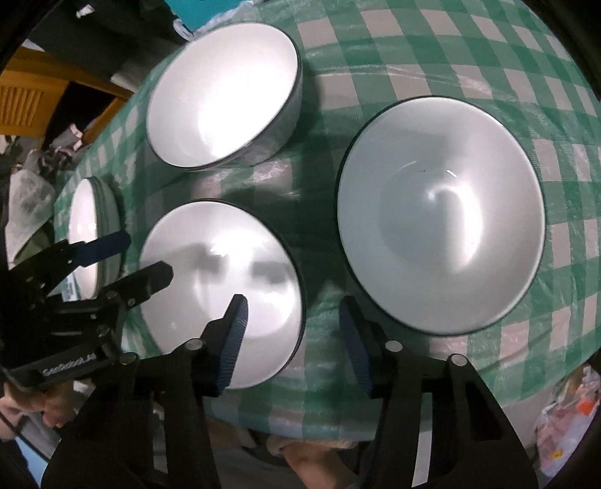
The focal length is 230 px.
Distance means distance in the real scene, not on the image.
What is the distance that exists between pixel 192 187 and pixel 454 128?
19.2 cm

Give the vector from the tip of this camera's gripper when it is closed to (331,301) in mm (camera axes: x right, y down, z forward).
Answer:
(26, 3, 25)

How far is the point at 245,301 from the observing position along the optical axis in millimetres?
117

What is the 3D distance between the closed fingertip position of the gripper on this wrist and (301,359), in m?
0.057

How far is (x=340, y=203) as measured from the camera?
0.098 m

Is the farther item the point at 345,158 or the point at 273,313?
the point at 273,313

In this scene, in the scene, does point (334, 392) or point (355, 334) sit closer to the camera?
point (355, 334)

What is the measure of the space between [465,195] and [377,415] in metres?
0.167

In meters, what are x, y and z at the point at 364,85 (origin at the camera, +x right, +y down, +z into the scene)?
(0.054, -0.117, 0.138)

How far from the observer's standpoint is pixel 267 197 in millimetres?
165

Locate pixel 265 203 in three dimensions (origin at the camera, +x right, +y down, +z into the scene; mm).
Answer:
(-19, -29, 166)

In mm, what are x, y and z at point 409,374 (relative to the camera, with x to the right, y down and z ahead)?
(39, 43, 60)

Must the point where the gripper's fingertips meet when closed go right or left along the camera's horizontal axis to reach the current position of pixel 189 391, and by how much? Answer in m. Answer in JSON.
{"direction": "left", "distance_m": 0.031}

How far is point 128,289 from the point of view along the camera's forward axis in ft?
0.343

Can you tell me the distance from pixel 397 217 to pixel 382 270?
1.82 inches

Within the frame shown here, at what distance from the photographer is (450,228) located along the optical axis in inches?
4.93

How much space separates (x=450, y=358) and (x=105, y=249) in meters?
0.232

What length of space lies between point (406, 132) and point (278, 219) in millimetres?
102

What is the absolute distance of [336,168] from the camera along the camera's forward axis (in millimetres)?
151

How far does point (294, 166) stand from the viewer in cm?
15.9

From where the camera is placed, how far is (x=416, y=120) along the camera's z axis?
91mm

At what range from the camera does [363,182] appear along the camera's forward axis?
0.376 ft

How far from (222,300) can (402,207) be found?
0.146m

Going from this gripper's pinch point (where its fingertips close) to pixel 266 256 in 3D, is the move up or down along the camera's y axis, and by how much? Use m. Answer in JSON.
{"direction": "up", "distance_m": 0.027}

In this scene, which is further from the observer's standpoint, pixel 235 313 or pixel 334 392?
pixel 334 392
